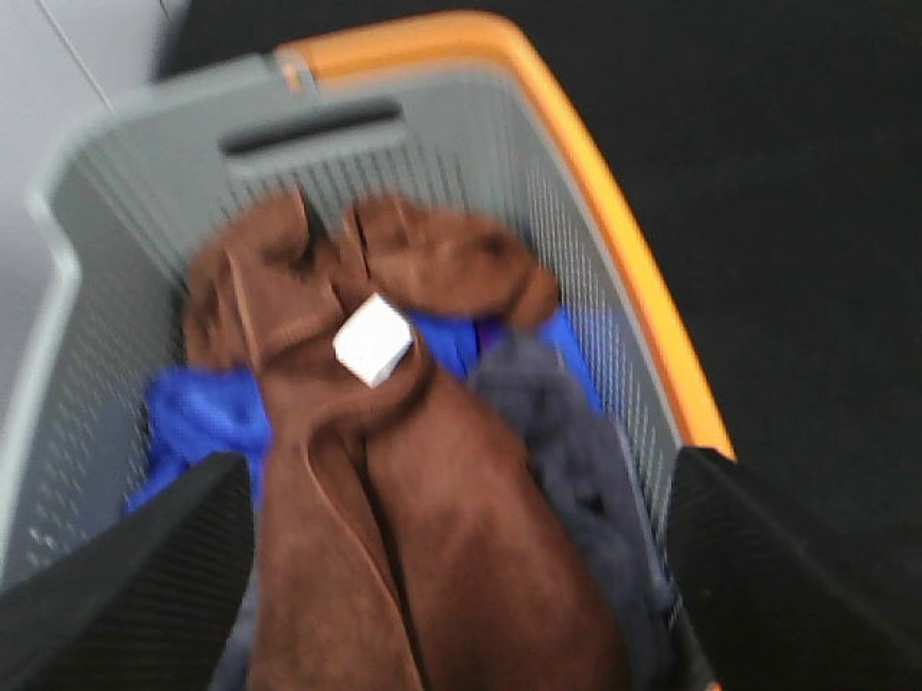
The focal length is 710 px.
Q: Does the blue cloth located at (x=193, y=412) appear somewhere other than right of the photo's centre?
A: yes
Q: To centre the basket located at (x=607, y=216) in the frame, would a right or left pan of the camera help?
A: right
